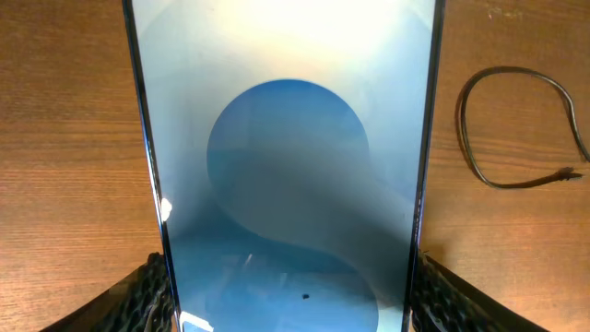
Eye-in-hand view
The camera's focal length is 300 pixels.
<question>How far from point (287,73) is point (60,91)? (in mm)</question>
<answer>230 millimeters or so.</answer>
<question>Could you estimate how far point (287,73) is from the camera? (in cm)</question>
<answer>That's 7.7 centimeters.</answer>
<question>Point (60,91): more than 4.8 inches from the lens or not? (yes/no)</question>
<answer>yes</answer>
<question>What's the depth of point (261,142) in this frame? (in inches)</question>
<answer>Looks like 3.2 inches.</answer>
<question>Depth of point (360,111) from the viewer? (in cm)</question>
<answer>Around 8.0 centimeters.</answer>
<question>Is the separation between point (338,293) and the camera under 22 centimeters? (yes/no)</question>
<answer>yes</answer>
